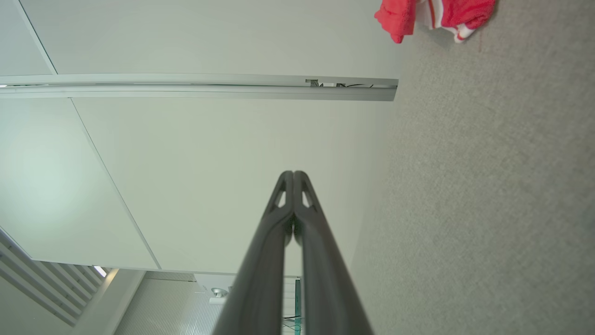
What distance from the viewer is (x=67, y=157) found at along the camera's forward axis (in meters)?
0.850

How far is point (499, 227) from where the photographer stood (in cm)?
15.7

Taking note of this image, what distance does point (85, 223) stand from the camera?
1065 millimetres

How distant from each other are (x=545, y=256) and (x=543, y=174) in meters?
0.049

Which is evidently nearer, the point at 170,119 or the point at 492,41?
the point at 492,41

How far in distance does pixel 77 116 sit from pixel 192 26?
534 millimetres

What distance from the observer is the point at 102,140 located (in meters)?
0.806

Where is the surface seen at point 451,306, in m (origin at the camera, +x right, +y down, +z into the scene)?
(0.144, 0.134, 0.203)

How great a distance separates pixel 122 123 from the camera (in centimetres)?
76.3

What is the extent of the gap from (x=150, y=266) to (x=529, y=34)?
5.198ft

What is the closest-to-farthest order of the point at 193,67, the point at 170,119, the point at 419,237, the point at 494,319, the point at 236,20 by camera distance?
the point at 494,319
the point at 419,237
the point at 236,20
the point at 193,67
the point at 170,119

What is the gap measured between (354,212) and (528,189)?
2.788ft

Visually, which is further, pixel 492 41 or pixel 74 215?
pixel 74 215

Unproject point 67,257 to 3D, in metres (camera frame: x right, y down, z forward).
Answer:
(-1.272, 0.529, 1.207)

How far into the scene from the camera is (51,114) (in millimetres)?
749

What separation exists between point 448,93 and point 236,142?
66.7 centimetres

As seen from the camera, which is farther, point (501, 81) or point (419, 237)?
point (419, 237)

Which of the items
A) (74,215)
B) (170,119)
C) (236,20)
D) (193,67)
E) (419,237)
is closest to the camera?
(419,237)

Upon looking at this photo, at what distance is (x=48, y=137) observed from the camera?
0.801 metres

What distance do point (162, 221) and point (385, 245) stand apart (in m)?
1.025

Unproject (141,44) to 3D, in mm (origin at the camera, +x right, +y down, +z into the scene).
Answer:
(-425, -324, 617)

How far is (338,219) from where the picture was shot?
99.0 cm

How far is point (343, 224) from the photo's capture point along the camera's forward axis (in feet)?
3.303
